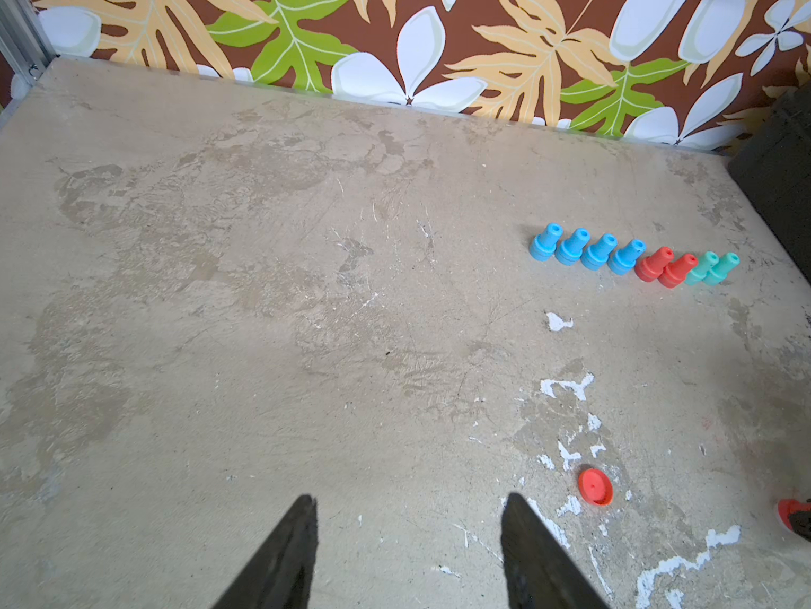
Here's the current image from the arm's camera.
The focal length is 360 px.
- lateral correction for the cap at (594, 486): Right.
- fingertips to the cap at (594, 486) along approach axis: 0.142 meters.
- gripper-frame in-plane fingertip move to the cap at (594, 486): 0.151 meters to the right / 0.167 meters down.
